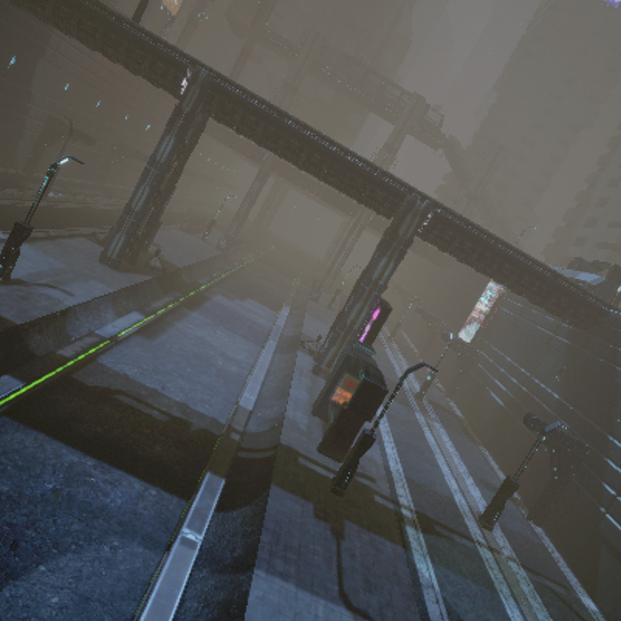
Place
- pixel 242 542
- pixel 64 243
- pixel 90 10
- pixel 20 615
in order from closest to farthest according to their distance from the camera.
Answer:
pixel 20 615 < pixel 242 542 < pixel 90 10 < pixel 64 243

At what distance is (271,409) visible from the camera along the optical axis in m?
23.8

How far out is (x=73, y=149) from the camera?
44.8 m

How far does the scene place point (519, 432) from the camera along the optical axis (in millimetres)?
30615

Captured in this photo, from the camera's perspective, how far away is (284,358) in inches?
1268

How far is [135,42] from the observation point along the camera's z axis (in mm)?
25968

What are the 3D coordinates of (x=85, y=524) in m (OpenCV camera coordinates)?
(-5.45, 5.24, 13.02)

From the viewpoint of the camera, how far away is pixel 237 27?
69677 mm

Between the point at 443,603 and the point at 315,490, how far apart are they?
207 inches

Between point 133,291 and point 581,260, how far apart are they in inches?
1385

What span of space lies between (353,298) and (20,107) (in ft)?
88.4

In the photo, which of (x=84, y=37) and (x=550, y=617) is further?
(x=84, y=37)

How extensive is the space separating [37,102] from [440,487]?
123 feet

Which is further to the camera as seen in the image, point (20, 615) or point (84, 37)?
point (84, 37)

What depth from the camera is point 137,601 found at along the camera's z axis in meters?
11.7

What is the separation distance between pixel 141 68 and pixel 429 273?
2049 inches

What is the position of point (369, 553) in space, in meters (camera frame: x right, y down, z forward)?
(1.91, 7.51, 15.62)

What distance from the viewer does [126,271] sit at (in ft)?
97.3

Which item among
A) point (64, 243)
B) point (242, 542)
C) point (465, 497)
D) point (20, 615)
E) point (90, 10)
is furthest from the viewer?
point (64, 243)

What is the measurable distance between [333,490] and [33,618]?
971 centimetres

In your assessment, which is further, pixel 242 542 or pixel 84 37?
pixel 84 37

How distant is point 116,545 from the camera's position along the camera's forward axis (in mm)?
12853

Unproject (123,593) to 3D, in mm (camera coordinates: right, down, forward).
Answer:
(-4081, 6264, 11719)
